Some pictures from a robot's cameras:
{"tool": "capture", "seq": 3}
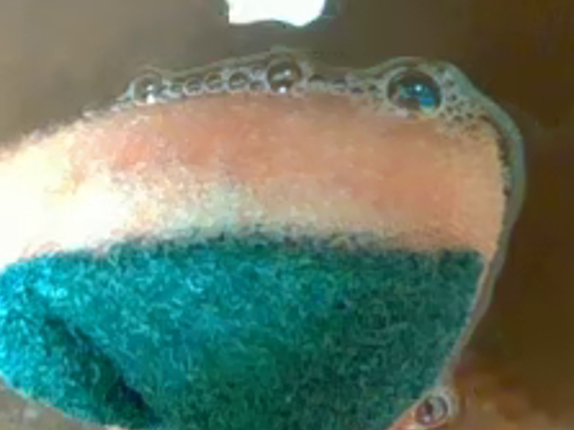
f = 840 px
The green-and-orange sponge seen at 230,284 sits 3 inches from the camera.
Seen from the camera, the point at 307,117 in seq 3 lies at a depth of 3 inches.
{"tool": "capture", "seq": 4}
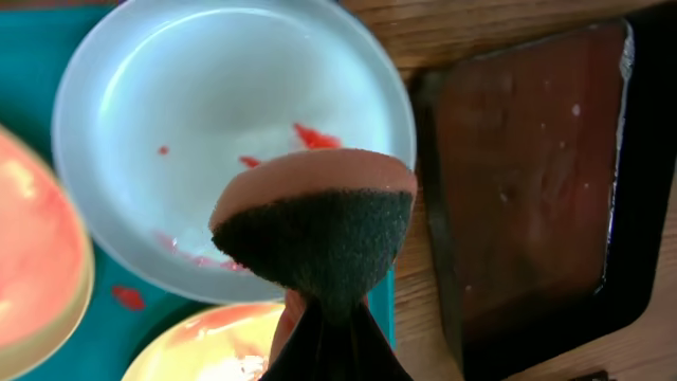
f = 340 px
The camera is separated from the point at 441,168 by 10 inches.
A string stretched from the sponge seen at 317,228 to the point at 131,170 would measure 6 inches.
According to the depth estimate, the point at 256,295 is 9 inches from the camera.
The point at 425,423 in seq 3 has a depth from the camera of 4 inches.
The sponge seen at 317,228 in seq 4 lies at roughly 3 inches from the camera.
